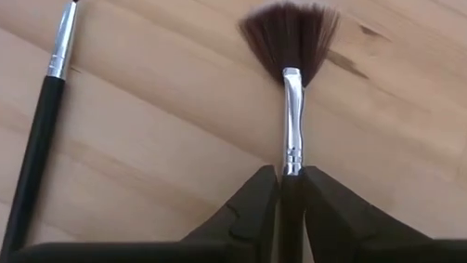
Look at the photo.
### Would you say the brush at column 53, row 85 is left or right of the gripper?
left

